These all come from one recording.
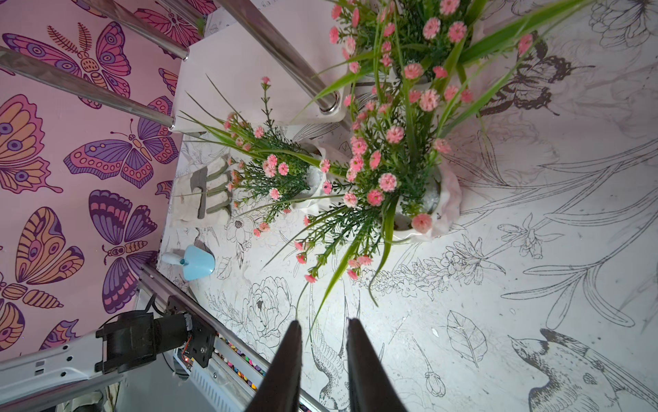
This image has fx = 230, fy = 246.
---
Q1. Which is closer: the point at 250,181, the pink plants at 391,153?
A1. The pink plants at 391,153.

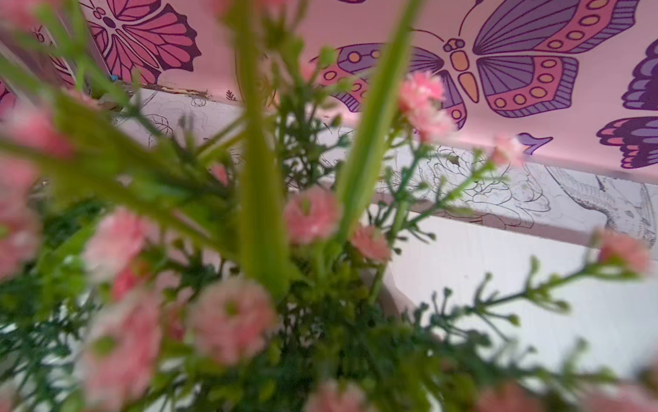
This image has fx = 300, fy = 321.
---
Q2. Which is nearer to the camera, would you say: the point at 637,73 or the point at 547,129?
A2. The point at 637,73.

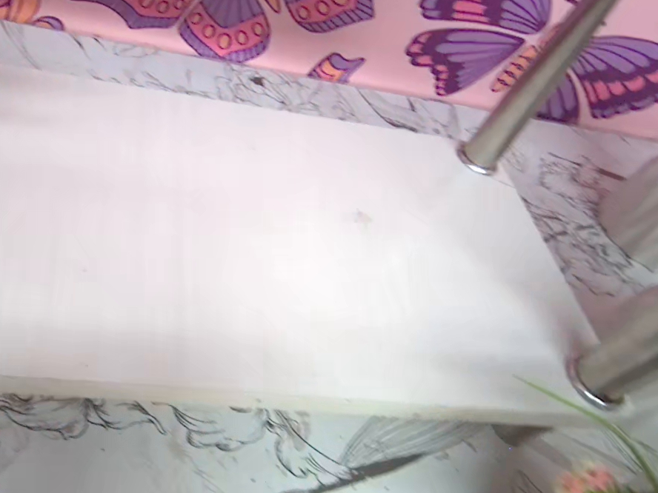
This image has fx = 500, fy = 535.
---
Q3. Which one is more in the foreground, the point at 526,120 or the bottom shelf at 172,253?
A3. The bottom shelf at 172,253.

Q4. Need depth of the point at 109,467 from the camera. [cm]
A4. About 23.4 centimetres.

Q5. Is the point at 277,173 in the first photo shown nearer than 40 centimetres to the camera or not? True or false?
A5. True.

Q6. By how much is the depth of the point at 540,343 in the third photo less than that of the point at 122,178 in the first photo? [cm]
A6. 32.6 centimetres.

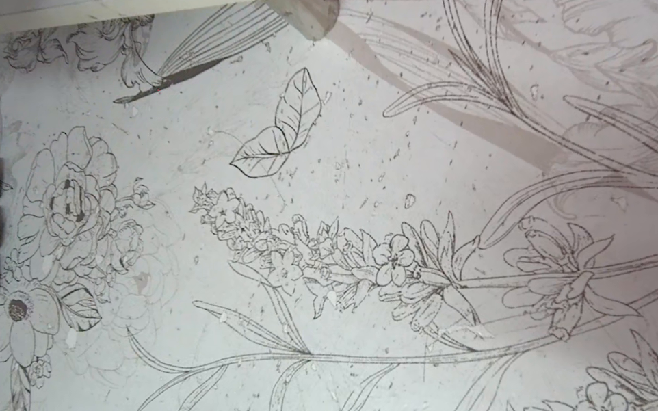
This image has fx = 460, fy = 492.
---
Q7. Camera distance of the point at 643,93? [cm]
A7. About 16.3 centimetres.

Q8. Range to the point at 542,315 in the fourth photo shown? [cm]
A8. About 17.1 centimetres.

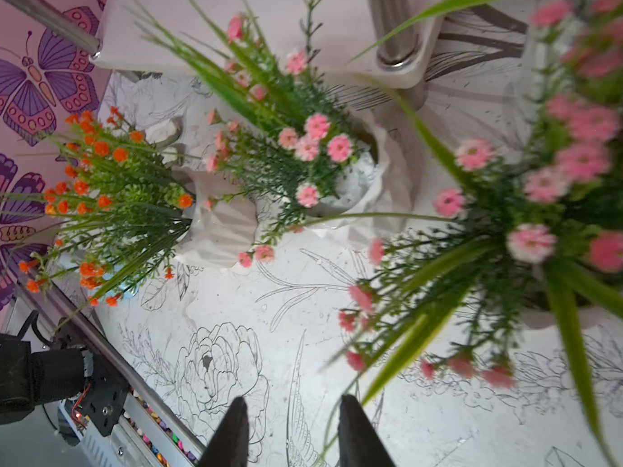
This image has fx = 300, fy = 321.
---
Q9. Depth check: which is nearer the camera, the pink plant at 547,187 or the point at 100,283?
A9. The pink plant at 547,187.

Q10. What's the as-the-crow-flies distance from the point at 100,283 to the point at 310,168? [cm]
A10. About 17.1 centimetres.

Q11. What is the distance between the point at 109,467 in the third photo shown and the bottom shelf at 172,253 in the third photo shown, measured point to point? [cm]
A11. About 10.7 centimetres.

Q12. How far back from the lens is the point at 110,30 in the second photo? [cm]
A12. About 34.5 centimetres.

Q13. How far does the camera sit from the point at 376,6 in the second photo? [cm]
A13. About 30.6 centimetres.

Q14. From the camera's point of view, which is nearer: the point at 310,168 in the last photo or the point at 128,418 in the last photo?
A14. The point at 310,168 in the last photo.

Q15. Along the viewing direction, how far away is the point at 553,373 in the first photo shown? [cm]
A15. About 20.0 centimetres.

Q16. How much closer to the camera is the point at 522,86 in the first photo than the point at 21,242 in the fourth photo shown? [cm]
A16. 13.7 centimetres.

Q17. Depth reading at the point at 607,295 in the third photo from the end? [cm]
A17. About 48.3 centimetres.

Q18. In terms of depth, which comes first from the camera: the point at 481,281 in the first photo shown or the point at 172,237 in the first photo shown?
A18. The point at 481,281 in the first photo shown.

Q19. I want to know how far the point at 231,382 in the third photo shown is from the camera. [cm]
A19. About 22.1 centimetres.

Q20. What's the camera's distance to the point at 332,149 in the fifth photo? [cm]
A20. About 13.4 centimetres.

